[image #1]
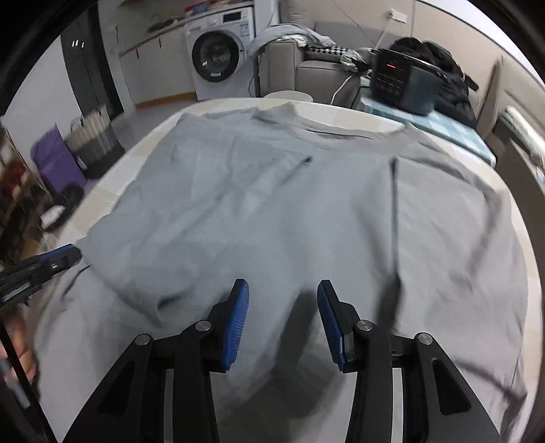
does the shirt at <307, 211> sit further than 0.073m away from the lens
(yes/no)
Yes
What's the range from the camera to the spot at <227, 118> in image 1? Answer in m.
0.273m
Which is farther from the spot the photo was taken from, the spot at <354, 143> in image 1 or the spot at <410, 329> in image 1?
The spot at <354, 143> in image 1
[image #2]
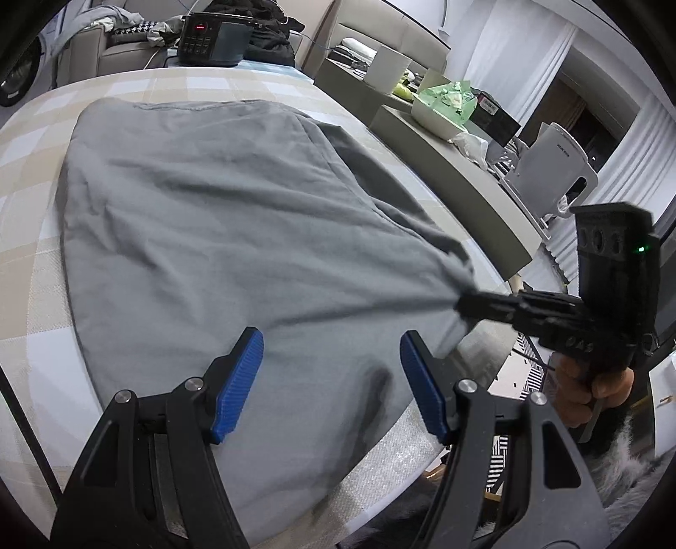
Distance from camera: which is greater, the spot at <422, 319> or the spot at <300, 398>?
The spot at <422, 319>
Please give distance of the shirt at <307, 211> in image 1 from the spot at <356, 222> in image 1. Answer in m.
0.041m
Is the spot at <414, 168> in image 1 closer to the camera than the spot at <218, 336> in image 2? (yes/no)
No
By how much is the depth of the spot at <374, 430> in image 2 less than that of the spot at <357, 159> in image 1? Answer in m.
0.081m
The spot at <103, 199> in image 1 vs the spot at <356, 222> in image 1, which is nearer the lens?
The spot at <356, 222> in image 1
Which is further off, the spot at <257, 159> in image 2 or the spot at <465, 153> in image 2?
The spot at <465, 153> in image 2
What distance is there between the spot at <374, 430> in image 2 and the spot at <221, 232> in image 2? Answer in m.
0.157m
